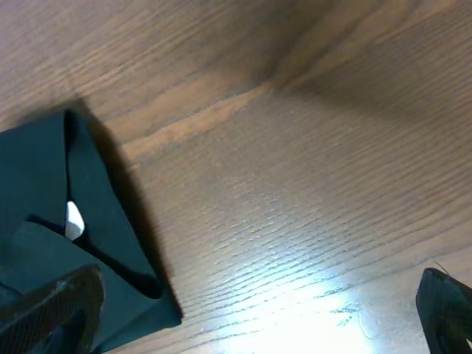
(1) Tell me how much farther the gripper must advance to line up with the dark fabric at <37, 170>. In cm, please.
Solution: 15.4 centimeters
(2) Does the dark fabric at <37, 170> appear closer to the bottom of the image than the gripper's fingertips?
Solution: No
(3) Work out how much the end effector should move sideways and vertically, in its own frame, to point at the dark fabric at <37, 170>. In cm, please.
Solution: Left 17.5 centimeters, then down 2.8 centimeters
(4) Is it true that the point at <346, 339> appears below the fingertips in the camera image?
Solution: Yes
